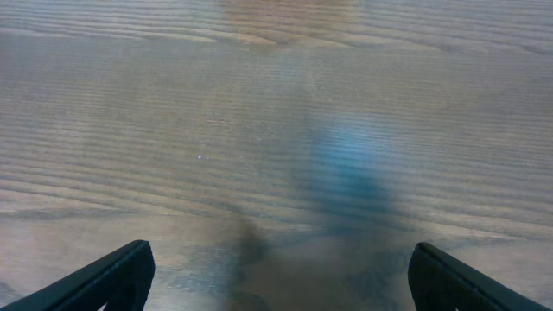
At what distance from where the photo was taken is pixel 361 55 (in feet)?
0.878

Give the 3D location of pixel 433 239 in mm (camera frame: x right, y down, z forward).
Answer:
(100, 54, 180)

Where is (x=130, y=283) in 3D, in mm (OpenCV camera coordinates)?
(-44, 38, 82)

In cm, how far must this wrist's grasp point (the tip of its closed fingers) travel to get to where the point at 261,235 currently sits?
9.2

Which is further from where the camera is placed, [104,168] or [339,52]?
[339,52]

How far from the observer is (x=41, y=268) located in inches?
7.00

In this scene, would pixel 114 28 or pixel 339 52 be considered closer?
pixel 339 52

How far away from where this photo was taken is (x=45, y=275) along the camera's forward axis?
0.176m

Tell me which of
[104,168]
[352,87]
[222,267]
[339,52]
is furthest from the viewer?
[339,52]

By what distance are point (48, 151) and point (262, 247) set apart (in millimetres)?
189

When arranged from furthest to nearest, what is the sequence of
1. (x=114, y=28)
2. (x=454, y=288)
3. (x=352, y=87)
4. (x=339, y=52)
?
1. (x=114, y=28)
2. (x=339, y=52)
3. (x=352, y=87)
4. (x=454, y=288)

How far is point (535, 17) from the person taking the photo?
0.289 metres

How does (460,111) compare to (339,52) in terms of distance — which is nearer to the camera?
(460,111)

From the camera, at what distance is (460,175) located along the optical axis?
0.663 feet

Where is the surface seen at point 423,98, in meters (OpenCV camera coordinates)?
(0.124, -0.049, 0.239)

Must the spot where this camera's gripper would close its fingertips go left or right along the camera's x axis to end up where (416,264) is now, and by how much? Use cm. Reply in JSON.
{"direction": "right", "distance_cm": 4.6}

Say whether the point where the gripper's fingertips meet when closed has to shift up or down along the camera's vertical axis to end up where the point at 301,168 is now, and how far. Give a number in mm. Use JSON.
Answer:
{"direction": "up", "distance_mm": 25}

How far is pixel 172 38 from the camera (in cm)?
28.9

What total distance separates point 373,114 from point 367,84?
34mm

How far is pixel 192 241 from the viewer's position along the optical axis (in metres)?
0.184

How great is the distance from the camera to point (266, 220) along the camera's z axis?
19.0 cm

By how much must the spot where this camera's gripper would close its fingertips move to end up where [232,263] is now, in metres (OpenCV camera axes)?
(-0.028, 0.034, 0.081)

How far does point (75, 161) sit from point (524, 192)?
33.2 centimetres

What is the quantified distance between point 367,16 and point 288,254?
259mm

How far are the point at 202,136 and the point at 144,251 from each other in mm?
144

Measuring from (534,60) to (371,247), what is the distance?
0.801ft

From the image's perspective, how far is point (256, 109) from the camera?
23.8 cm
